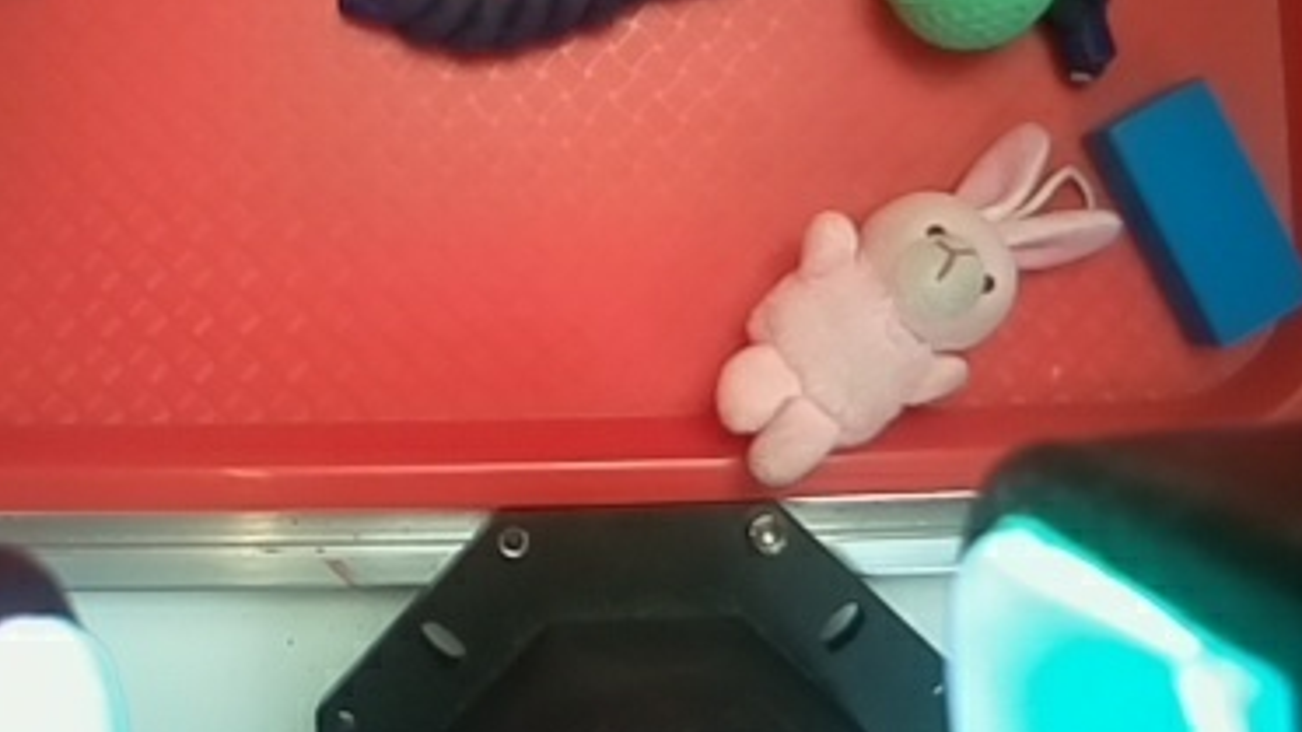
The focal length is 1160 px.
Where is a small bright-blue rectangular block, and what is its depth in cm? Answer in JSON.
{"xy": [1202, 208], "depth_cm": 28.1}
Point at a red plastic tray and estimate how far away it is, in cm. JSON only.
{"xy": [537, 404], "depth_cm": 28.7}
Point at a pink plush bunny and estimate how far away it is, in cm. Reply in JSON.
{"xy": [904, 302], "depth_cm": 26.0}
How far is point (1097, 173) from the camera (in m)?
0.295
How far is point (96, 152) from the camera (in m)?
0.285
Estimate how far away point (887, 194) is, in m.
0.293
